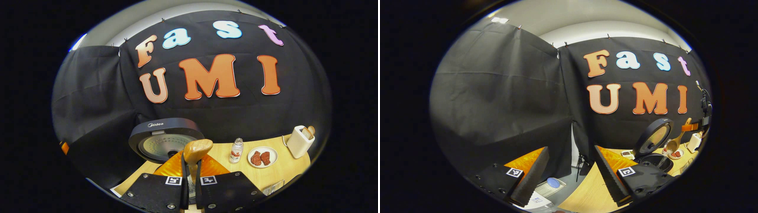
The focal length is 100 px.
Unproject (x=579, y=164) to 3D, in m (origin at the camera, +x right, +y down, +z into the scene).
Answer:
(0.142, 0.984, 1.184)

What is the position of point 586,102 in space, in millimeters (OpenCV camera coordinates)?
(177, -66, 982)

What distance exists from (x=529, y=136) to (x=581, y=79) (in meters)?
0.803

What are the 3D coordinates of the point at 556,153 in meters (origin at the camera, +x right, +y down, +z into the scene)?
(-0.136, 0.522, 0.829)

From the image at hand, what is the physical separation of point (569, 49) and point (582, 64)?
0.355 metres

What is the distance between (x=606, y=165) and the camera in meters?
0.084

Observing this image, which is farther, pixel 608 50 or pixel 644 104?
pixel 608 50

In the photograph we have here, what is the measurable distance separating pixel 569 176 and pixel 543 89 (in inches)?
59.35

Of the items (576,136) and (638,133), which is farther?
(576,136)

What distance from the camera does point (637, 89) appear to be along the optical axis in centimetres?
66.4

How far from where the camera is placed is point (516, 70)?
0.476m

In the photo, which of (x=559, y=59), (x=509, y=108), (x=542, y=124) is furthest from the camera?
(x=559, y=59)

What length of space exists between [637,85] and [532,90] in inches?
33.81

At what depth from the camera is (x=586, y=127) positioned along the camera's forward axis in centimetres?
104.7

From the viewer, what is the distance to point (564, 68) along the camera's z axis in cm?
101.3

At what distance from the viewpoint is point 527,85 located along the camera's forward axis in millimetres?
552

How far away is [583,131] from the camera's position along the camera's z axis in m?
1.053

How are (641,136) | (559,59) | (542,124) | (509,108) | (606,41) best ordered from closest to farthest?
1. (641,136)
2. (509,108)
3. (542,124)
4. (606,41)
5. (559,59)

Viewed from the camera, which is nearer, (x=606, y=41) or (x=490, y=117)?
(x=490, y=117)

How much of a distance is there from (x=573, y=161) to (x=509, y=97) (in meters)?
1.299

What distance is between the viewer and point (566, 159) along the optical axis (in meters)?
1.055

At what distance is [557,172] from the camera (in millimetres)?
1029

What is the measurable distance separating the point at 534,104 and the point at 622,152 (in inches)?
33.47
